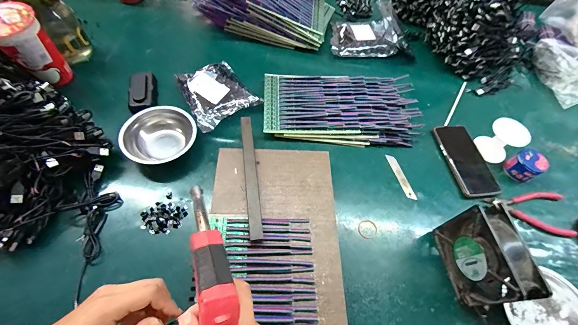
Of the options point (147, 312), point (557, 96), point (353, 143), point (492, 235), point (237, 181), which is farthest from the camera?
point (557, 96)

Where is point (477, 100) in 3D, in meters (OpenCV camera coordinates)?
(0.454, -0.150, 0.642)

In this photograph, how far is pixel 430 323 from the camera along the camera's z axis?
392mm

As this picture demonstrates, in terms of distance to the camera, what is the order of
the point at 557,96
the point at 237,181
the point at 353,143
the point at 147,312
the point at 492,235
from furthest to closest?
the point at 557,96, the point at 353,143, the point at 237,181, the point at 492,235, the point at 147,312

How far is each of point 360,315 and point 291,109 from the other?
391 millimetres

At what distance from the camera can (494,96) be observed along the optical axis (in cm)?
65.0

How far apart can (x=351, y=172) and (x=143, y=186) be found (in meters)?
0.382

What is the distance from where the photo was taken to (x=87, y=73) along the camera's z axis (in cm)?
59.7

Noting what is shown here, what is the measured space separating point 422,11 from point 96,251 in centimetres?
93.4

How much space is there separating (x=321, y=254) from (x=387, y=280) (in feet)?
0.390

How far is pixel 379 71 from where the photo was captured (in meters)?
0.703

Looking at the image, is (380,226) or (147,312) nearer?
(147,312)

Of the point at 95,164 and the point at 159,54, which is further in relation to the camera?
the point at 159,54

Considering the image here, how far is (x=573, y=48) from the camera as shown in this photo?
2.328ft

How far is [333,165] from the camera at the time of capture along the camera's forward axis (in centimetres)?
51.1

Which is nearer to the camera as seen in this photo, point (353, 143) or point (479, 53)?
point (353, 143)

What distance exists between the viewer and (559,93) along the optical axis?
650mm

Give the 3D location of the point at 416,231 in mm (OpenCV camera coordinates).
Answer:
(224, 122, 470)

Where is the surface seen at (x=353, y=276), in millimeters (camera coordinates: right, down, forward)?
(101, 177, 414)

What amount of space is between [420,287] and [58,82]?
30.82 inches

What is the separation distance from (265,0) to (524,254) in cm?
67.3

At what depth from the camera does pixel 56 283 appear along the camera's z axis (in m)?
0.372

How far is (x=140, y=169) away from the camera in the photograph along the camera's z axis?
1.594 ft
